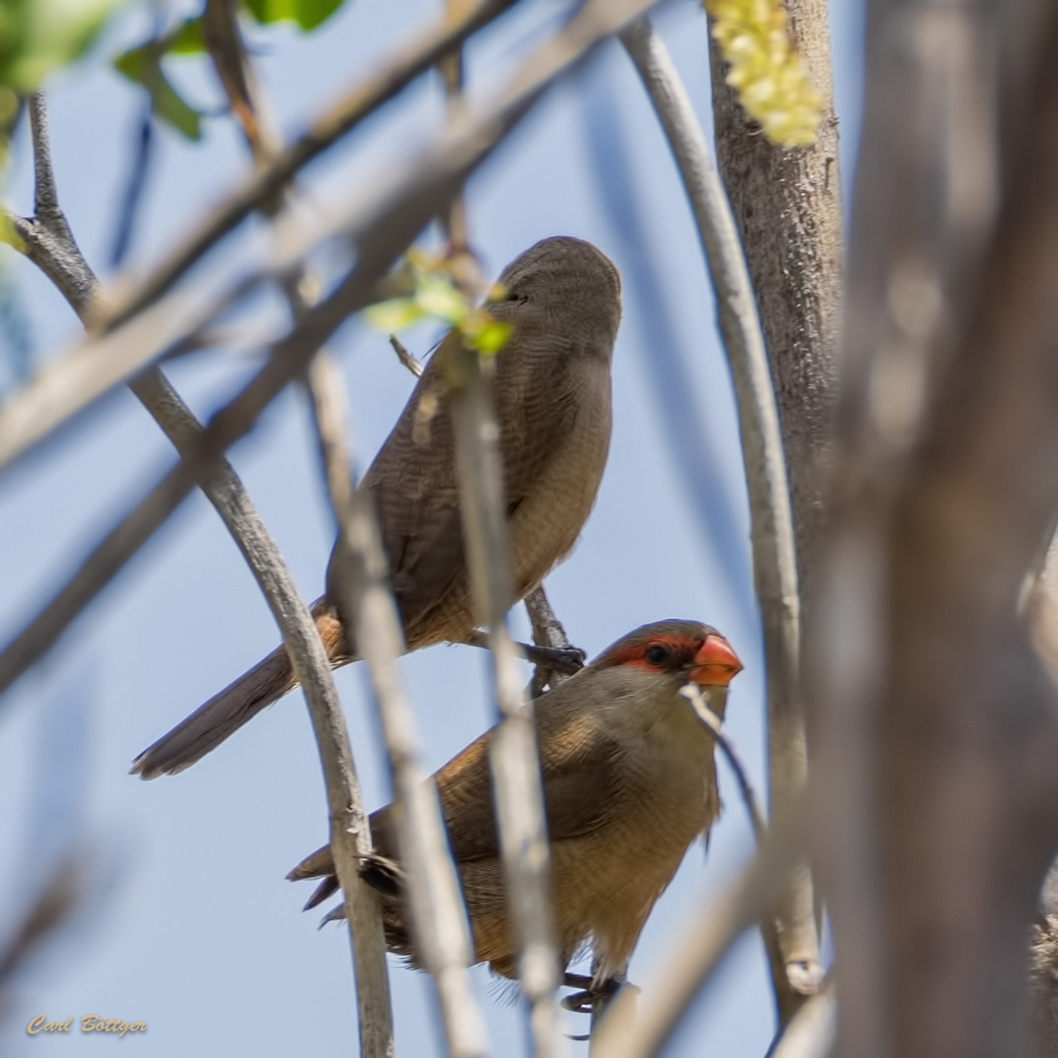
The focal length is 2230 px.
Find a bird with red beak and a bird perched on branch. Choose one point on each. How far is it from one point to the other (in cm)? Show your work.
Bird with red beak: pixel (590, 802), depth ≈ 32.2 cm
Bird perched on branch: pixel (428, 491), depth ≈ 36.2 cm
Difference in the image plane ≈ 5.2 cm
Depth difference = 36.2 - 32.2 = 4.0 cm
Distance = sqrt(difference in the image plane^2 + depth difference^2) = sqrt(5.2^2 + 4.0^2) = 6.6 cm
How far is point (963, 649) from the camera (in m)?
0.153
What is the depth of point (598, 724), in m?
0.329
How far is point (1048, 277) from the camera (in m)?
0.153
